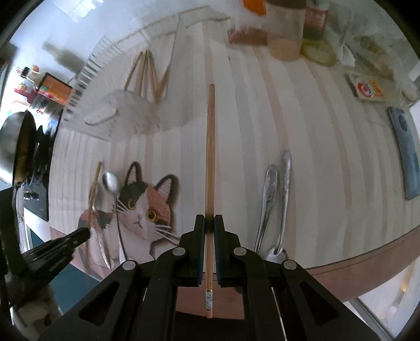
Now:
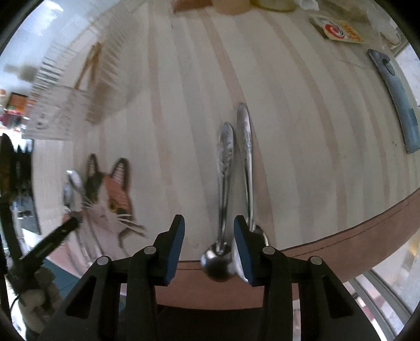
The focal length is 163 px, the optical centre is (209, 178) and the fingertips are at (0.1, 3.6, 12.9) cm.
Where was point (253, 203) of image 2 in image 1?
[284, 231]
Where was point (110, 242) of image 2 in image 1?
[140, 249]
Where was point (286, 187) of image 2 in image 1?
[309, 221]
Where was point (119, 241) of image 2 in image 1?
[151, 249]
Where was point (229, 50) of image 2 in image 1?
[280, 97]
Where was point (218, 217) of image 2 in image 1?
[256, 240]
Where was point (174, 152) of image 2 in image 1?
[224, 180]
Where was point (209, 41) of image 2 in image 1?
[263, 84]
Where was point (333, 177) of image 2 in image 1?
[344, 217]
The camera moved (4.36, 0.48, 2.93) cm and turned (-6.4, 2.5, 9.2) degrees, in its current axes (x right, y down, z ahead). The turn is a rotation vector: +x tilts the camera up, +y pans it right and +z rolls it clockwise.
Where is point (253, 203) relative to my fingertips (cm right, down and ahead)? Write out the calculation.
In image 1: (284, 231)
Lens distortion: too large to triangulate
Estimated depth: about 13.9 cm
Right of the camera: about 4.0 cm
Down from the camera: about 2.2 cm
Offset = (right, down, depth) - fingertips = (4.0, 2.2, 13.9) - (0.1, 3.6, 12.9) = (3.9, -1.4, 1.0) cm
Would the fingertips close on that exact spot? maybe
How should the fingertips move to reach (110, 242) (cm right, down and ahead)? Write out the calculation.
In image 1: (140, 249)
Lens distortion: too large to triangulate
Estimated depth: about 18.3 cm
Right of the camera: about -13.7 cm
Down from the camera: about 9.0 cm
Offset = (right, down, depth) - fingertips = (-13.7, 9.0, 18.3) - (0.1, 3.6, 12.9) = (-13.8, 5.4, 5.4) cm
Would the fingertips close on that exact spot? no
